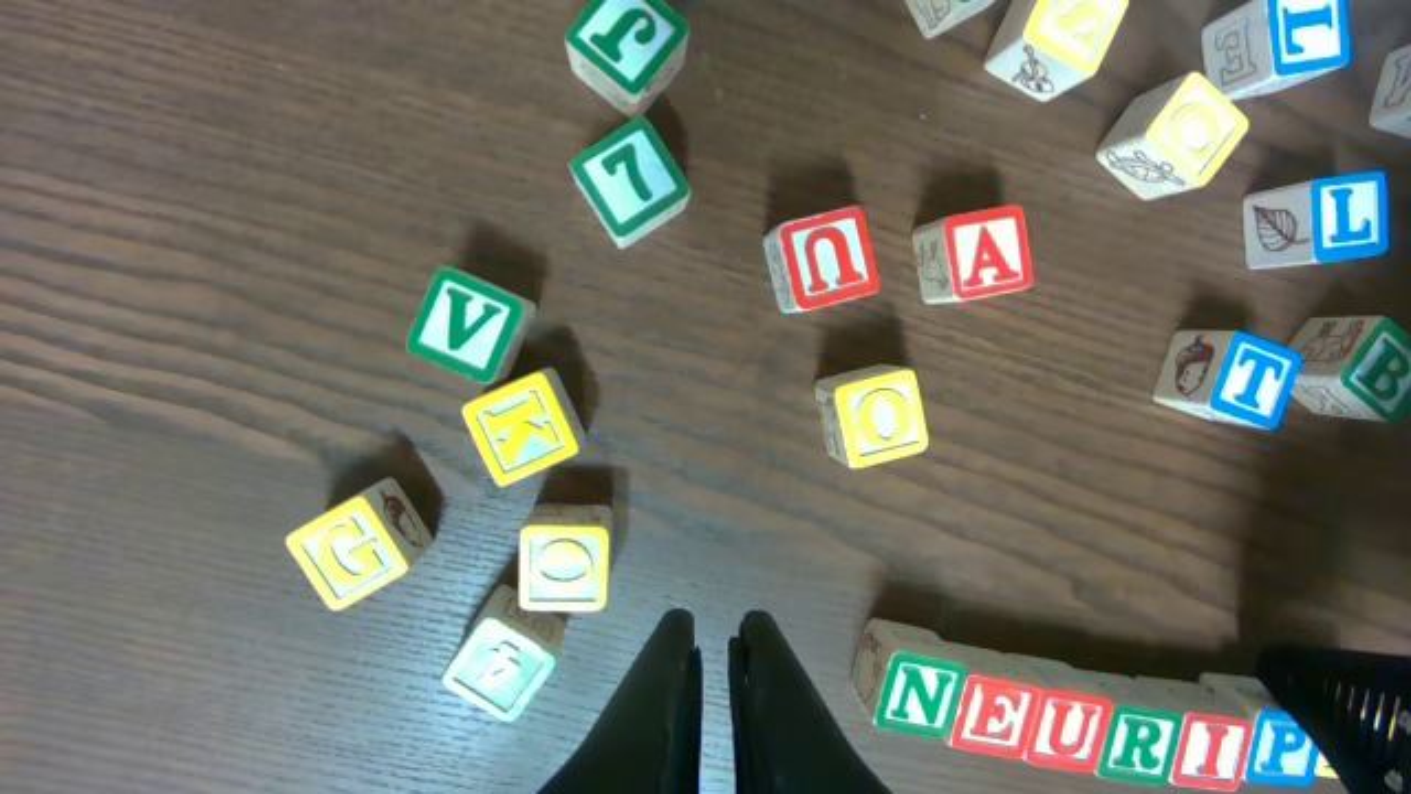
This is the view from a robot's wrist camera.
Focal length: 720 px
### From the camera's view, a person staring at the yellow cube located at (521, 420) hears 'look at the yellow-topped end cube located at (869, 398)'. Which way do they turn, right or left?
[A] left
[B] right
[B] right

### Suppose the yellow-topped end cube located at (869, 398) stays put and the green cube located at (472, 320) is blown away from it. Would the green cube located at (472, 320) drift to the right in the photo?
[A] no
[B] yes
[A] no

